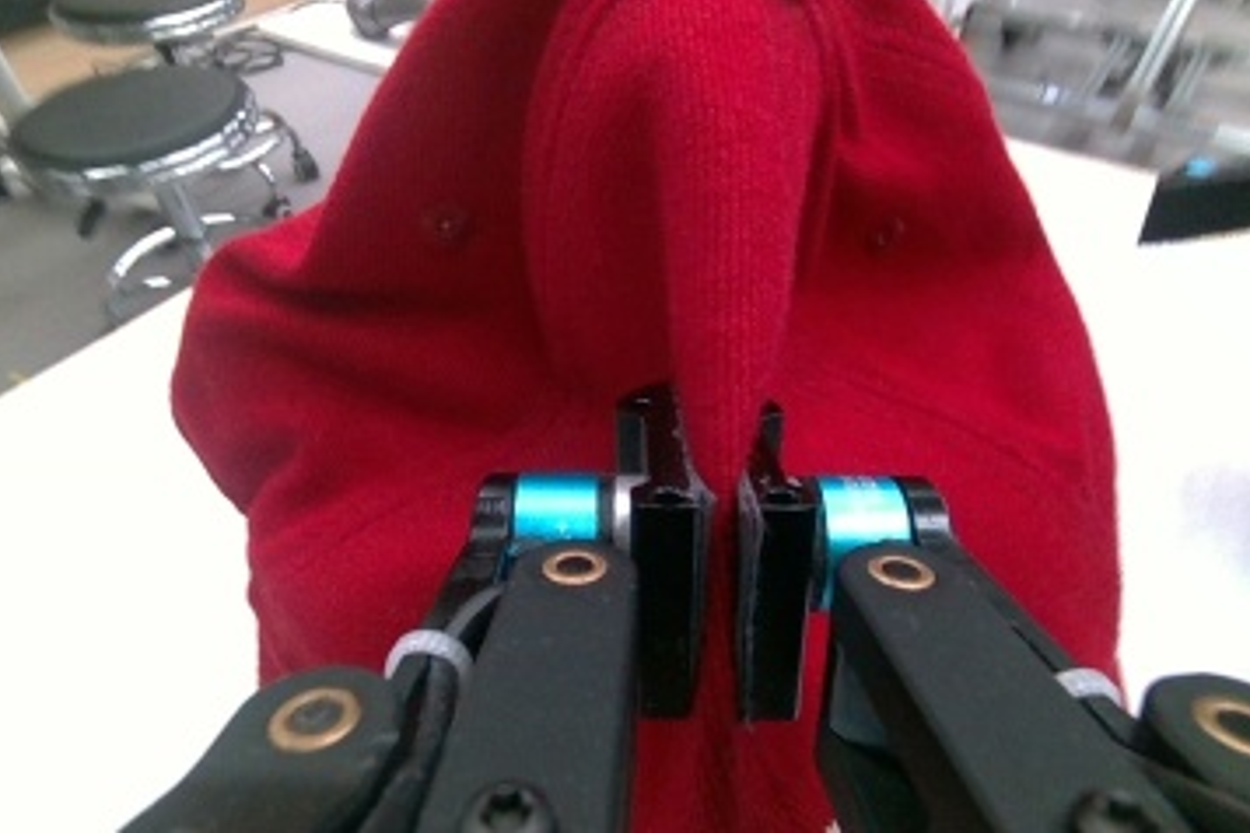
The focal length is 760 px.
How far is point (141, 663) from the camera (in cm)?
26.5
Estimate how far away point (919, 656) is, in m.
0.06
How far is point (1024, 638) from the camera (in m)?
0.07
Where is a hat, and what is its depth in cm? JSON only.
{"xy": [681, 190], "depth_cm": 9.4}
